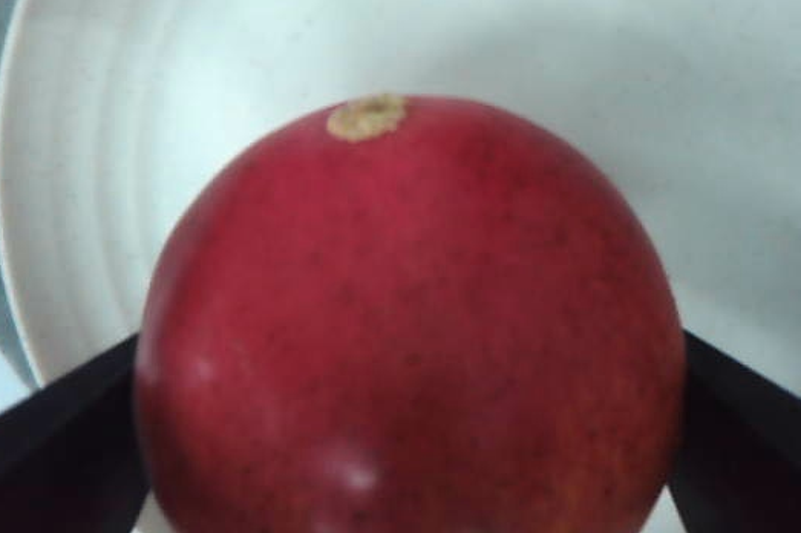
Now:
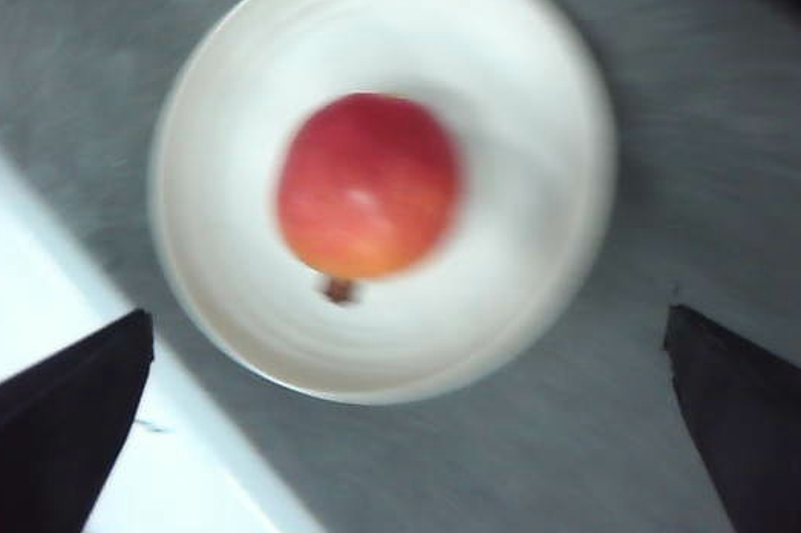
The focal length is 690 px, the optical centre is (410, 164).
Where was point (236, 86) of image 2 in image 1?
out of view
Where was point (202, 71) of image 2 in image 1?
out of view
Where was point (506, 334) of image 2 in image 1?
out of view
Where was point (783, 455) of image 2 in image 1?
on the gripper
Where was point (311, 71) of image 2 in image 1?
out of view
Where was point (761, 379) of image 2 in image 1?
on the gripper
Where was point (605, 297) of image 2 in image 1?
out of view
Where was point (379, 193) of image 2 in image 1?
out of view
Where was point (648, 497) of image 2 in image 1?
out of view
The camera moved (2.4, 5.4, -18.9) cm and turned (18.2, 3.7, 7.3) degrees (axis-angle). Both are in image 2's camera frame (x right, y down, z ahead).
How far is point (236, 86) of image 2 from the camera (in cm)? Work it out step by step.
Same point in image 1: out of view, so can't triangulate
Estimated depth ≈ 33.1 cm
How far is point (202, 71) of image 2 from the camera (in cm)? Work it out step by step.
Same point in image 1: out of view, so can't triangulate
Estimated depth ≈ 32.4 cm
